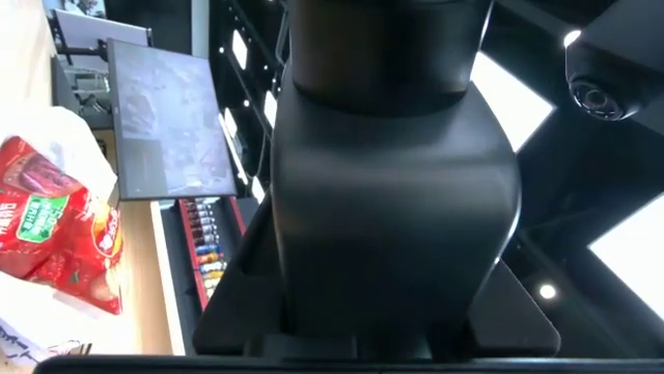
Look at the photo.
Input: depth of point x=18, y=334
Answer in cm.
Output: 31.4
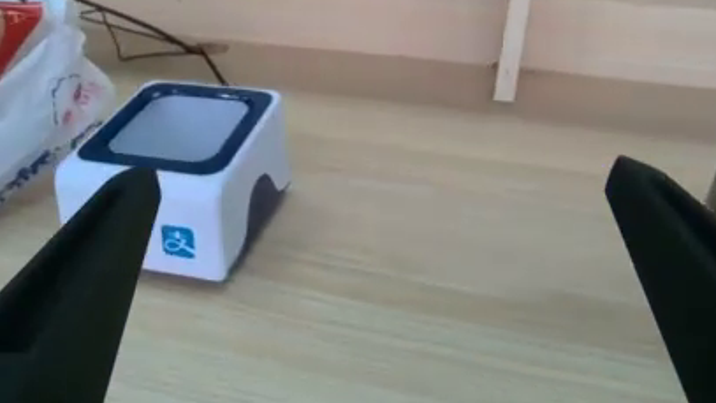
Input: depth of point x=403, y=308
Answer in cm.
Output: 28.1
